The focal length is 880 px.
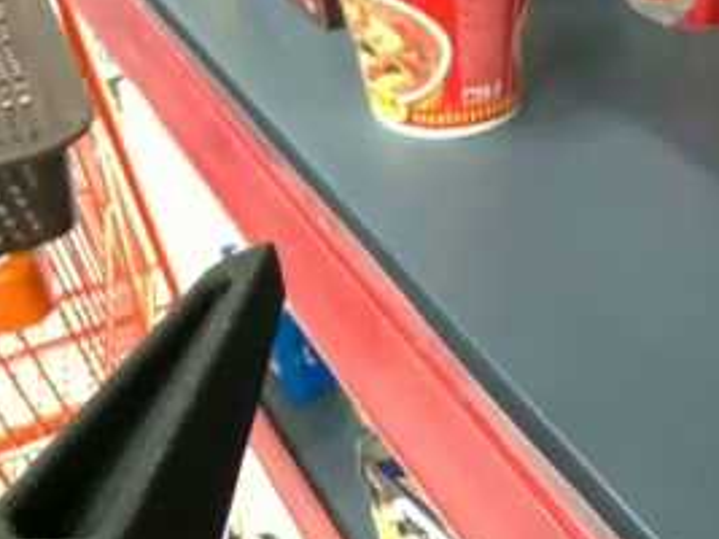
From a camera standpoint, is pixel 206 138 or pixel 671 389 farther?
pixel 206 138

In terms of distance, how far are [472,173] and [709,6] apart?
16.4 cm

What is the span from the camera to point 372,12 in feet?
1.166

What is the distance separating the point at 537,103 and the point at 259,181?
4.95 inches

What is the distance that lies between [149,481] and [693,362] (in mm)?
223

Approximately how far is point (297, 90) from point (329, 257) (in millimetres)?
125

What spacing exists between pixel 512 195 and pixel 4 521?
0.929 feet

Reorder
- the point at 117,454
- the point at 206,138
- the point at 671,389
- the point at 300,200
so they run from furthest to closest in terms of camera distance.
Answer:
the point at 206,138, the point at 300,200, the point at 671,389, the point at 117,454

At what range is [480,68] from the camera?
364 mm

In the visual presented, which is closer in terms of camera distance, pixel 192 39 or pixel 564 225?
pixel 564 225

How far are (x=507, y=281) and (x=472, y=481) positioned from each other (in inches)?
3.12

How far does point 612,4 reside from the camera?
1.494ft

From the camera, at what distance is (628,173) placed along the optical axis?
0.348 metres

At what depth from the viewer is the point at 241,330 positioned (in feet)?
0.379

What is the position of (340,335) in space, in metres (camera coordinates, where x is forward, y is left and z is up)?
(0.335, 0.005, -0.025)

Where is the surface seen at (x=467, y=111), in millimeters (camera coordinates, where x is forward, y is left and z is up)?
(378, -47, 67)

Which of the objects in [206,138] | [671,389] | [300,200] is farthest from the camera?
[206,138]

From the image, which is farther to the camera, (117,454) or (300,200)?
(300,200)

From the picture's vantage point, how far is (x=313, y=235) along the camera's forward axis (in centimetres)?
34.2

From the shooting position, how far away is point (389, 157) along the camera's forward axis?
380 millimetres

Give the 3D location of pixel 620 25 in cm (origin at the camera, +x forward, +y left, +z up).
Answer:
(43.7, -13.2, 12.5)

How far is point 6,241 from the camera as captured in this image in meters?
0.556

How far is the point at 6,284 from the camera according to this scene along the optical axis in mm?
571
